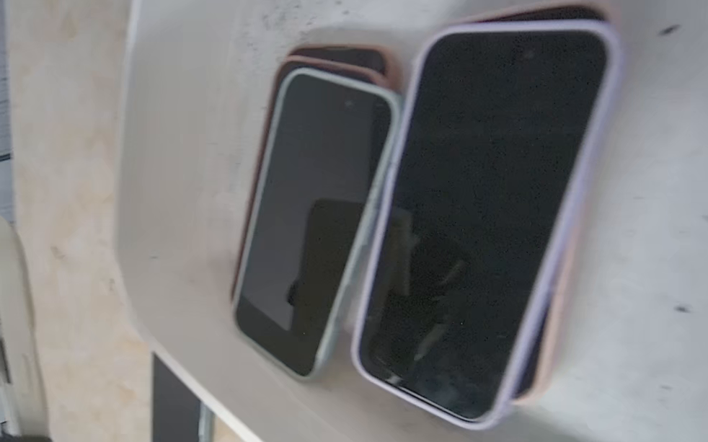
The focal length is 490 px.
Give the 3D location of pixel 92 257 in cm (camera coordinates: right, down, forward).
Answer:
(-26.8, 3.2, 45.7)

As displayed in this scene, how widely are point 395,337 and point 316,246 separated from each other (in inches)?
2.39

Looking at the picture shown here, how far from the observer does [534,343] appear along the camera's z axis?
0.691 ft

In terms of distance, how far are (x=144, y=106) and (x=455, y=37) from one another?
175mm

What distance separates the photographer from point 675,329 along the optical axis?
215 mm

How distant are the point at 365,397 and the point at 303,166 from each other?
12.3 centimetres

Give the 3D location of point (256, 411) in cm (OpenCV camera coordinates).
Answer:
(-4.9, 9.1, 23.4)

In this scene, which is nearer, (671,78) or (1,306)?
(1,306)

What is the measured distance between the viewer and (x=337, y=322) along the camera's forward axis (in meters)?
0.261

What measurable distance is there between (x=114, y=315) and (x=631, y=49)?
42.5 cm

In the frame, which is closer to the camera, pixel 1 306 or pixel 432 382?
pixel 1 306

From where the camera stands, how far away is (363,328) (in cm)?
24.0

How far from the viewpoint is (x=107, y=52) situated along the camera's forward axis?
43.4 cm

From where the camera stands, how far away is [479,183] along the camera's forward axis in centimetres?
21.3

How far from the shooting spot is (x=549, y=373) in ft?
0.775

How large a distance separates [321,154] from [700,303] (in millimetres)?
162

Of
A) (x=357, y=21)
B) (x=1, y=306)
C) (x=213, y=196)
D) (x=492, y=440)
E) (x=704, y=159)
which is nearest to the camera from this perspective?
(x=1, y=306)

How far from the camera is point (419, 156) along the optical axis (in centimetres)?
22.5

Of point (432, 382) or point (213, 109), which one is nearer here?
point (432, 382)

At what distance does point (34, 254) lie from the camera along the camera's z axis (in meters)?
0.528

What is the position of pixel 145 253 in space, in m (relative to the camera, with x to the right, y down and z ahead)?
(-0.135, 0.019, 0.297)

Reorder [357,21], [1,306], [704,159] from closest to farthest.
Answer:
[1,306] < [704,159] < [357,21]

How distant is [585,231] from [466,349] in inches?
2.65
